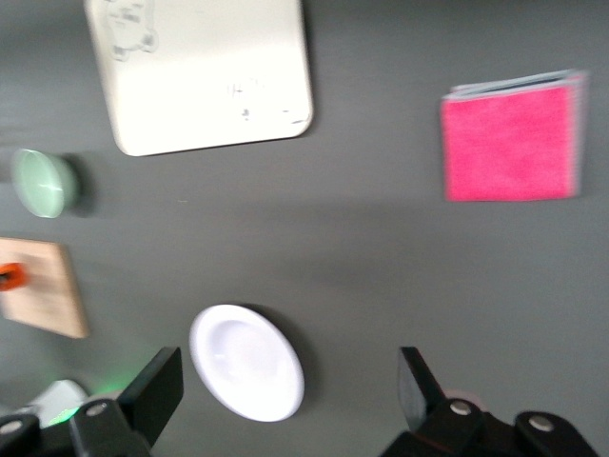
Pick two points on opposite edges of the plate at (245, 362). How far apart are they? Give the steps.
Actual size ≈ 22.4 cm
Edge pixels: (204, 310), (289, 416)
Size in the image = √((289 − 204)² + (416 − 310)²) = 136 px
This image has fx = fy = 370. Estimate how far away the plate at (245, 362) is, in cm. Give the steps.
Distance from the camera = focal length × actual size / size in the image = 370 × 22.4 / 136 = 60.9 cm
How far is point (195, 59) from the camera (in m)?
0.537
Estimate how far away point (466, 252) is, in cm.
43.8
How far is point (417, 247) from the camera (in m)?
0.464
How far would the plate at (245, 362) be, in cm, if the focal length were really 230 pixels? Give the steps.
Distance from the camera = focal length × actual size / size in the image = 230 × 22.4 / 136 = 37.9 cm
